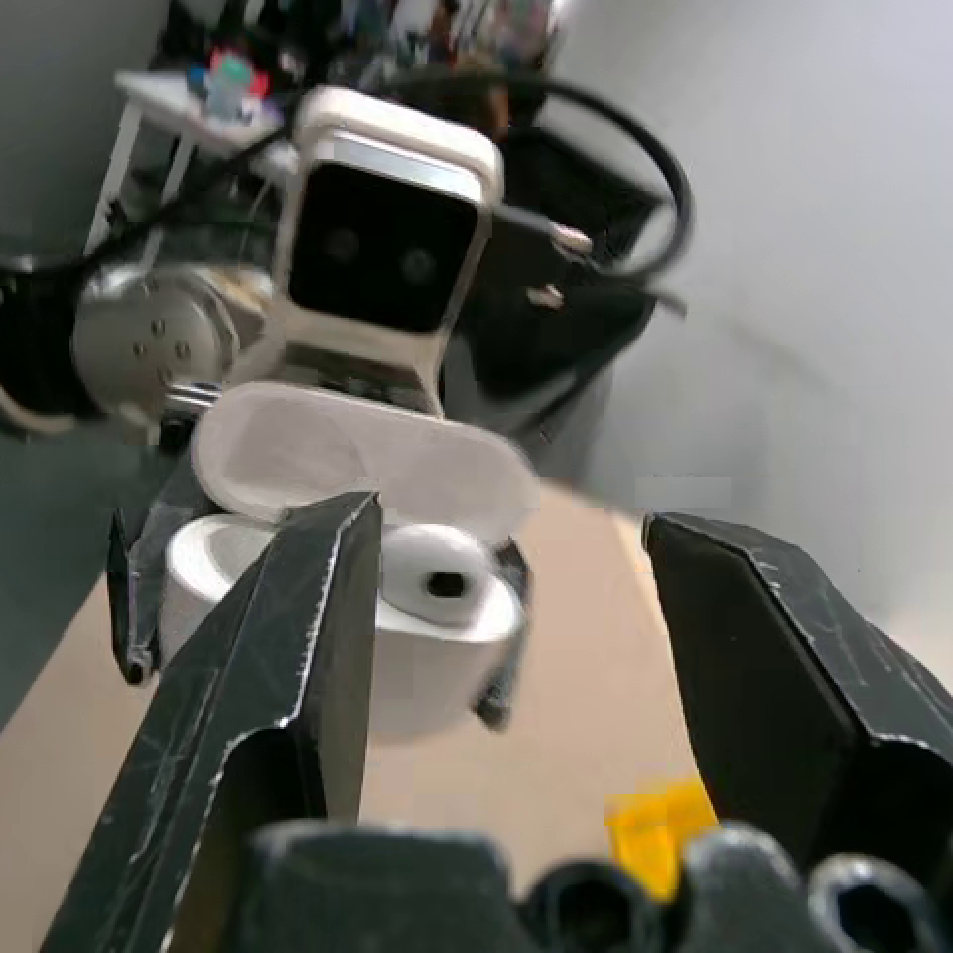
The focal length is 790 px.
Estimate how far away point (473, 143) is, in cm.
17.3
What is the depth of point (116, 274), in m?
0.282
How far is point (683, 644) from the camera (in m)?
0.097
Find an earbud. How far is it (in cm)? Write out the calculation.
Position in the image: (439, 570)
Endpoints: (435, 623), (440, 526)
Apparent span = sqrt((440 - 435)^2 + (623 - 526)^2) = 97 px
Physical span ≈ 1.5 cm
Depth = focal length * physical span / apparent span = 790 * 1.5 / 97 = 12.2 cm
